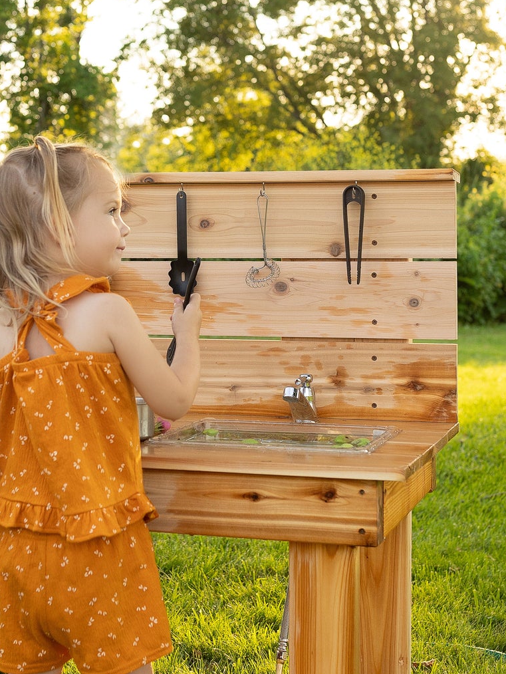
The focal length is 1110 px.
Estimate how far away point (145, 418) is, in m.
2.812
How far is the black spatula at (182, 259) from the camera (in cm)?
315.0
